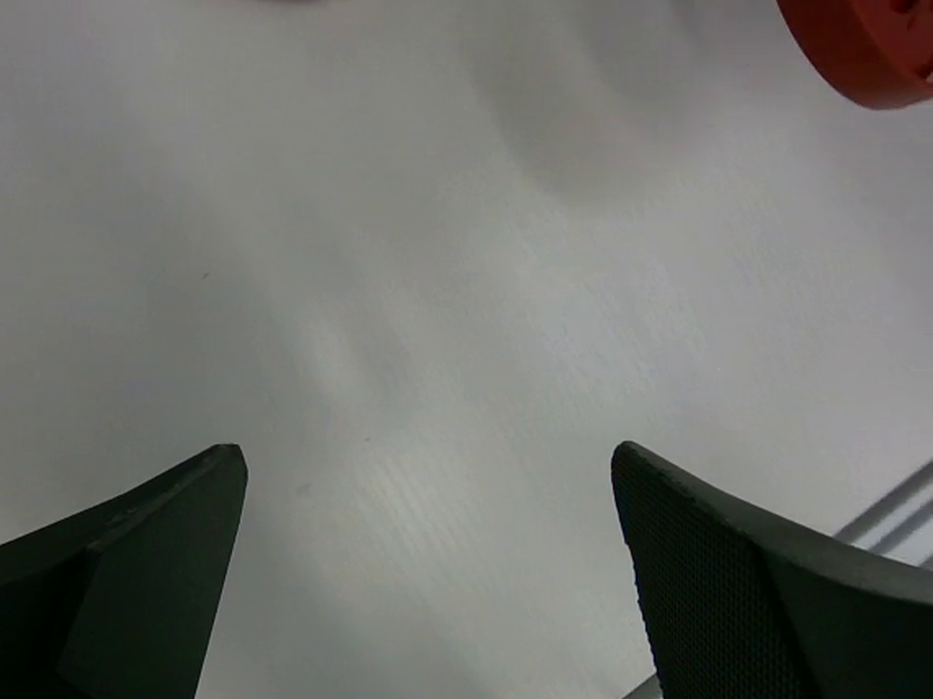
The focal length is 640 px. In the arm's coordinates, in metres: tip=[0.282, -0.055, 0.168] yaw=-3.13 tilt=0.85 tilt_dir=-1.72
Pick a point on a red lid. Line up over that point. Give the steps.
Red lid: at (865, 35)
Where the gripper would land: (366, 407)
Gap right in the picture ≈ 0.146 m
Gap up in the picture ≈ 0.125 m
Picture right, in the arm's axes = (cos(yaw), sin(yaw)) = (cos(-3.13), sin(-3.13)) = (-1.000, -0.012)
Picture up, in the arm's axes = (-sin(yaw), cos(yaw)) = (0.012, -1.000)
Move = gap right × picture right + gap up × picture up = 0.146 × (-1.000, -0.012) + 0.125 × (0.012, -1.000) = (-0.144, -0.127) m
Goal = tip + move = (0.282, -0.055) + (-0.144, -0.127) = (0.138, -0.182) m
Distance to move = √((-0.144)² + (-0.127)²) = 0.192 m
Already lined up (within 0.02 m)? 0.192 ≥ 0.02, so no
